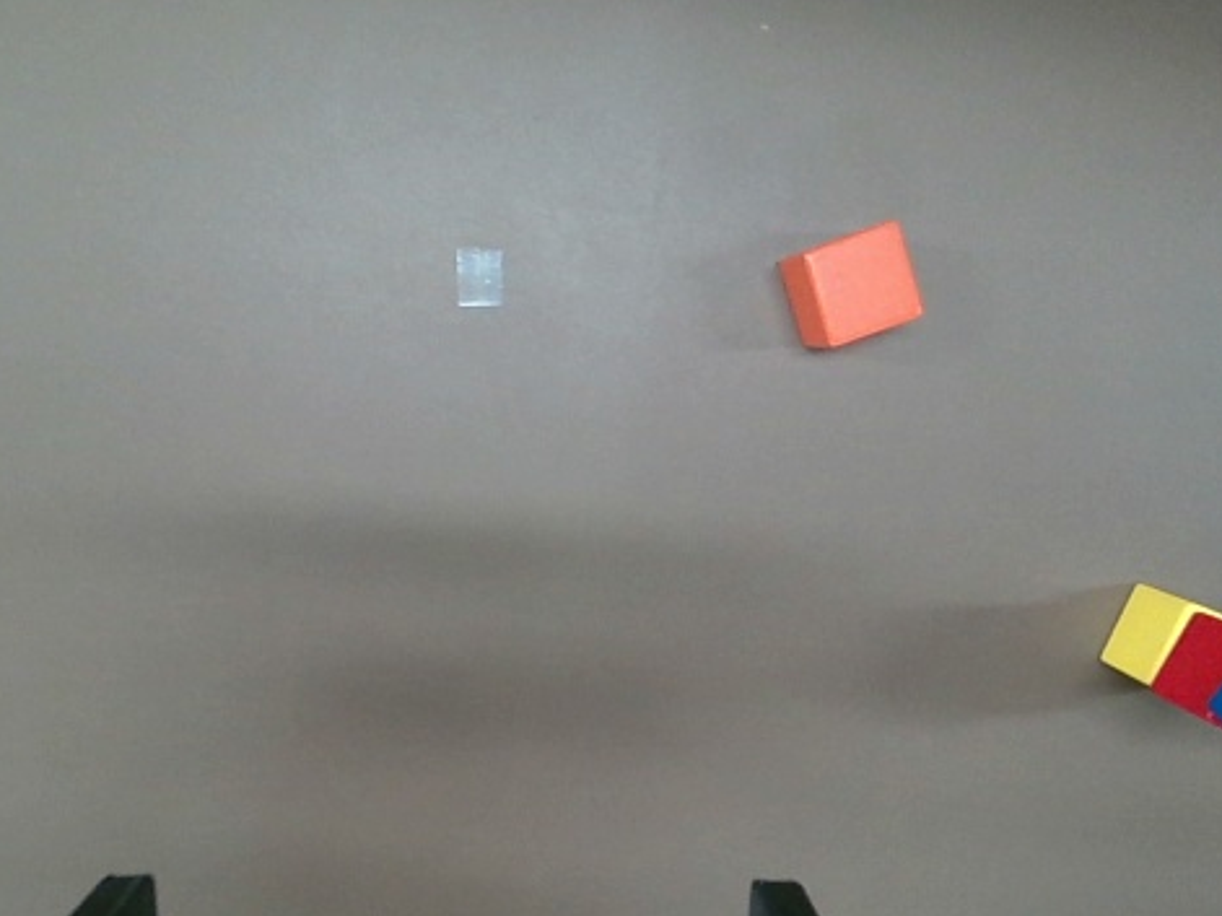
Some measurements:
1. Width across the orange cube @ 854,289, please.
About 0.059 m.
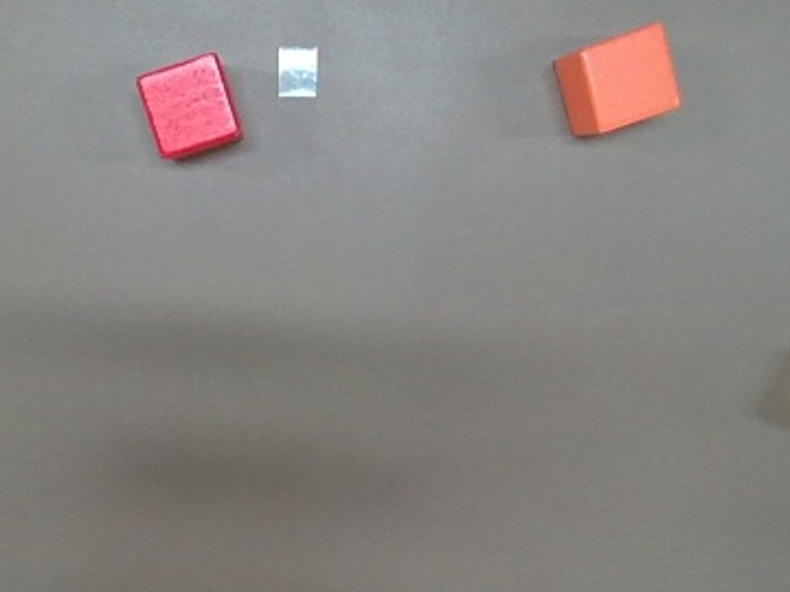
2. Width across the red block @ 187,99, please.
About 0.052 m.
